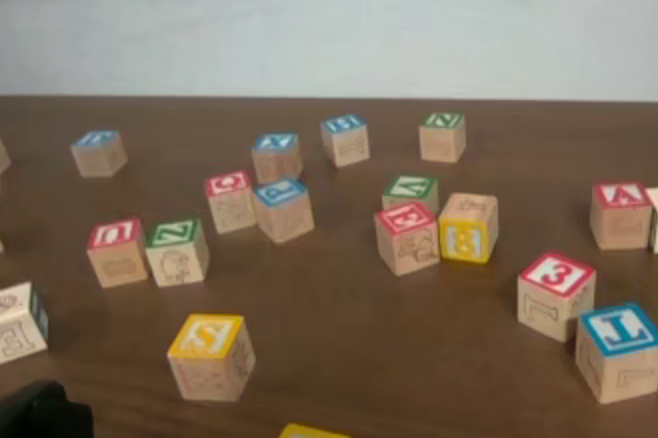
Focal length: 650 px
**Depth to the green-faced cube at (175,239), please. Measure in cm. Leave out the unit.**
41.1

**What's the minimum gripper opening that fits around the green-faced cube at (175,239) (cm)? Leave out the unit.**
3.7

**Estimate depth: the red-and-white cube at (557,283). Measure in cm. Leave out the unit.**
33.6

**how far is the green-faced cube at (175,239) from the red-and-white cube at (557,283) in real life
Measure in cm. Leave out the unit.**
23.6

